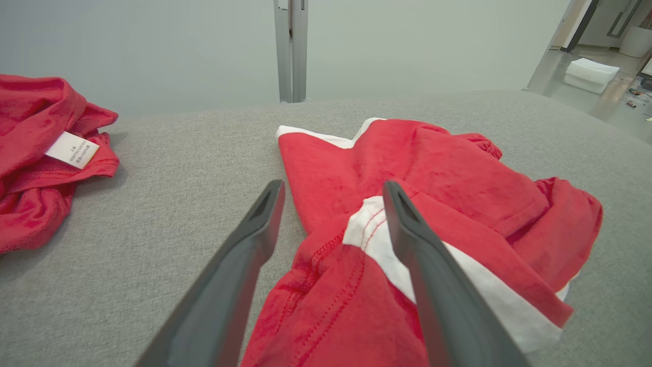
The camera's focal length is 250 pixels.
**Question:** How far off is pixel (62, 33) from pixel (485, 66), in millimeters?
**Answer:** My estimate is 1165 millimeters.

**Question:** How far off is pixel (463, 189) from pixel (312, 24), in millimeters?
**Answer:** My estimate is 595 millimeters.

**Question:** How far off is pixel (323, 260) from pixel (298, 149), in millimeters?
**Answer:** My estimate is 121 millimeters.

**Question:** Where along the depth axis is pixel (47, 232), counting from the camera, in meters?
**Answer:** That's 0.172 meters.

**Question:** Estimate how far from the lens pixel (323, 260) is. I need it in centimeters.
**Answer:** It's 14.3 centimeters away.

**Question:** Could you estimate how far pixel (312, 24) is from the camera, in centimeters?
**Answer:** Close to 60.4 centimeters.

